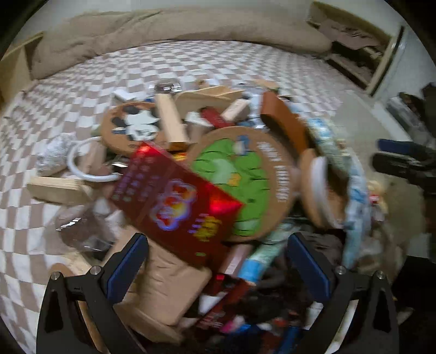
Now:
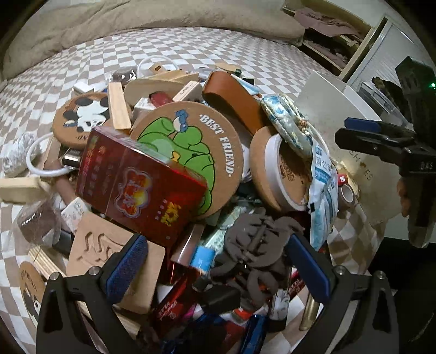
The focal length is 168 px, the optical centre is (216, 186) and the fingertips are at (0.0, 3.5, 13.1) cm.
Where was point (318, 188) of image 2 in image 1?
[354, 208]
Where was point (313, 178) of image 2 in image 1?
[350, 197]
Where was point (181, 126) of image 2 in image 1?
[242, 150]
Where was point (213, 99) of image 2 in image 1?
[267, 120]
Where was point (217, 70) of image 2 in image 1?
[263, 90]
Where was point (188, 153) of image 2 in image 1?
[247, 176]
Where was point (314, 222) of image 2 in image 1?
[349, 239]
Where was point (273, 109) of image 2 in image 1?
[318, 132]
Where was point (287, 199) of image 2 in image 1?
[329, 218]
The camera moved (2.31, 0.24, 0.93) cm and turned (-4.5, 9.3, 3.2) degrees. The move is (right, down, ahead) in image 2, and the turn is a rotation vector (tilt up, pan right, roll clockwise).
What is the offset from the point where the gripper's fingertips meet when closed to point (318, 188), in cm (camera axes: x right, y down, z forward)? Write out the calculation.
In image 1: (354, 208)
Lens distortion: too large to triangulate
Estimated depth ~ 12.8 cm
Right of the camera ~ 9.1 cm
Down from the camera ~ 0.2 cm
Offset = (right, down, depth) - fingertips = (9.1, 0.2, 12.8) - (0.0, 3.5, 13.1) = (9.1, -3.3, -0.3) cm
Between the fingers? no
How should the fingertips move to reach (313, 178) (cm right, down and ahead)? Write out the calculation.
In image 1: (350, 197)
Lens distortion: too large to triangulate
Estimated depth ~ 13.2 cm
Right of the camera ~ 8.7 cm
Down from the camera ~ -0.7 cm
Offset = (right, down, depth) - fingertips = (8.7, -0.7, 13.2) - (0.0, 3.5, 13.1) = (8.7, -4.2, 0.1) cm
Between the fingers? no
